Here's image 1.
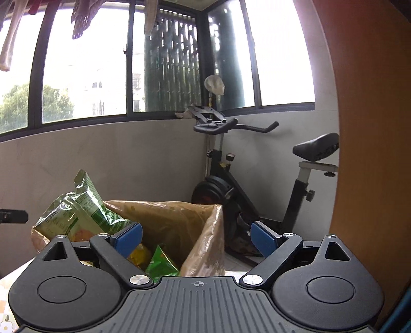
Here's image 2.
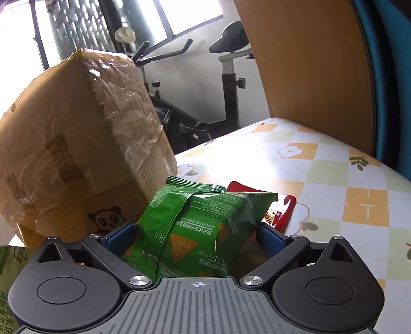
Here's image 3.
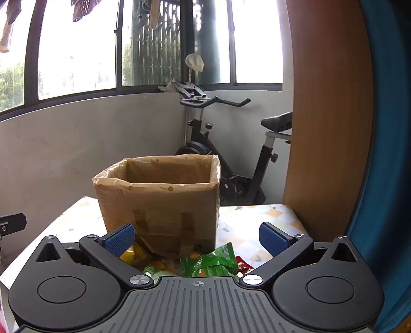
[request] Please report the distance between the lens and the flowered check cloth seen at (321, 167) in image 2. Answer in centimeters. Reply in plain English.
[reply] The flowered check cloth seen at (321, 167) in image 2 sits 22.1 cm from the camera.
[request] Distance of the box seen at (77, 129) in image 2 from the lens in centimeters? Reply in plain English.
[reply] The estimated depth of the box seen at (77, 129) in image 2 from the camera is 14.5 cm.
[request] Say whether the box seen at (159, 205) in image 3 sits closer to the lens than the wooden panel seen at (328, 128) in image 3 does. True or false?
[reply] true
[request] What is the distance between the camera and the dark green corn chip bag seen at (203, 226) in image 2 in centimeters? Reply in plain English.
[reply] Looking through the camera, the dark green corn chip bag seen at (203, 226) in image 2 is about 11.8 cm away.
